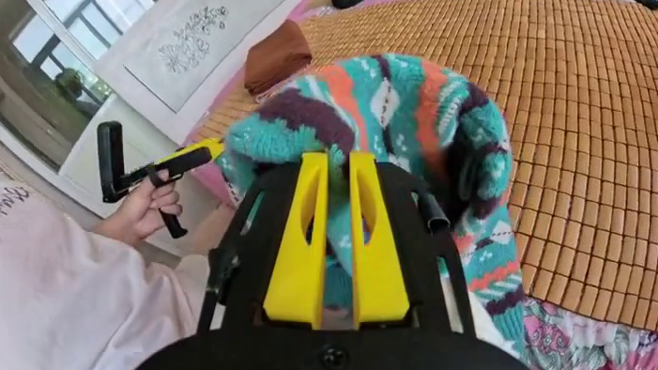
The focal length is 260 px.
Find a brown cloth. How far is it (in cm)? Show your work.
Pixel: (276, 58)
Edges: (244, 77), (304, 37)
Apparent size = √((304 - 244)² + (77 - 37)²) = 72 px
True size ≈ 25.9 cm
Distance from the camera = focal length · true size / apparent size = 260 · 25.9 / 72 = 93.5 cm
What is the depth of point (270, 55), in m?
0.892
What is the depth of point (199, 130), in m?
1.083
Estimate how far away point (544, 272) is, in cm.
25.8
